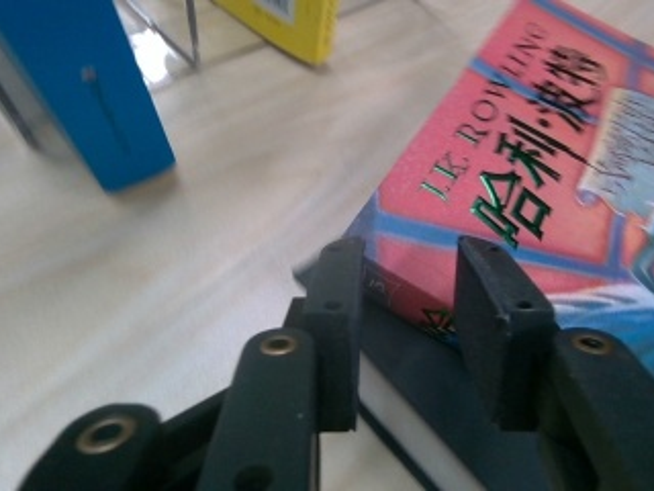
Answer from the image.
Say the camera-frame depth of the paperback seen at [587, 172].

0.133 m

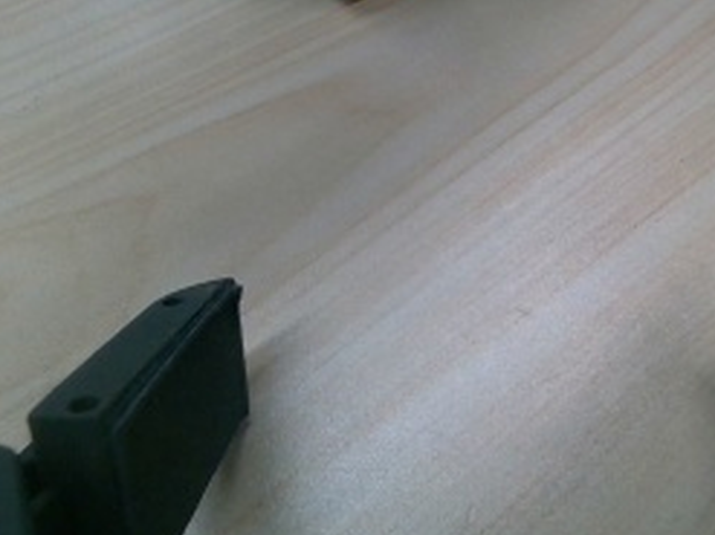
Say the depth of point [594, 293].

0.110 m

